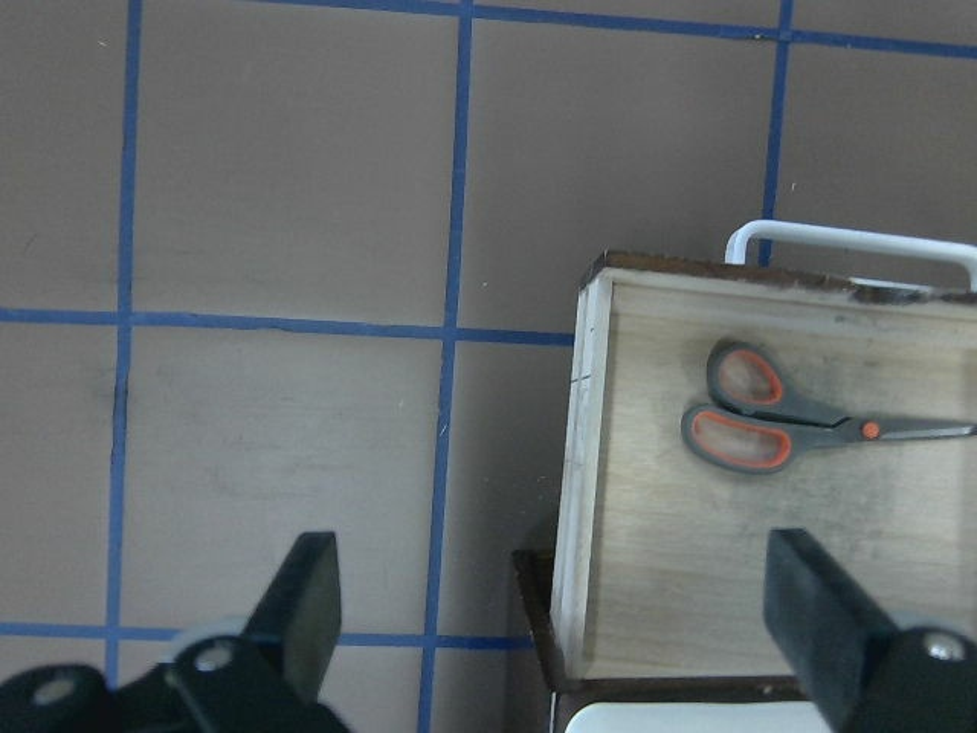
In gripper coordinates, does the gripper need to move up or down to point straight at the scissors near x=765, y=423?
Down
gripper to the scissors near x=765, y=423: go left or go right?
Right
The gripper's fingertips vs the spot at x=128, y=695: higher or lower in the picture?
Higher
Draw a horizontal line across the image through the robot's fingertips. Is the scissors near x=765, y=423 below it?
No
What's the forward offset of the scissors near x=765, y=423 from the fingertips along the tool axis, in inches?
Around 10.8 inches
